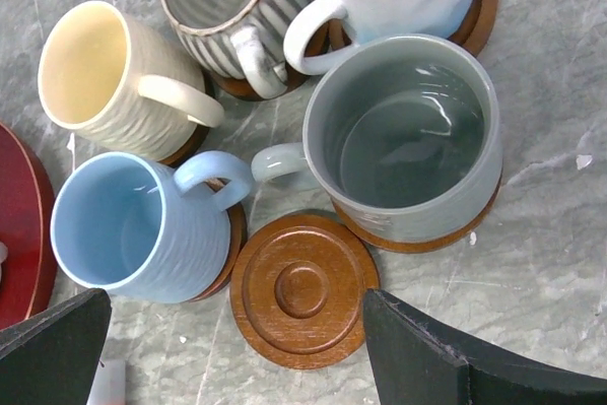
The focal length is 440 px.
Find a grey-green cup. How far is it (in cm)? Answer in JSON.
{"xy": [349, 90], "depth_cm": 25.1}
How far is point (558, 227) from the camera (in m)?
0.260
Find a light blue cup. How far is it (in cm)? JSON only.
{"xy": [140, 230], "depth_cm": 36.6}
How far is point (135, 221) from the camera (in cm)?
36.5
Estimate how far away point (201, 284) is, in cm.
32.5
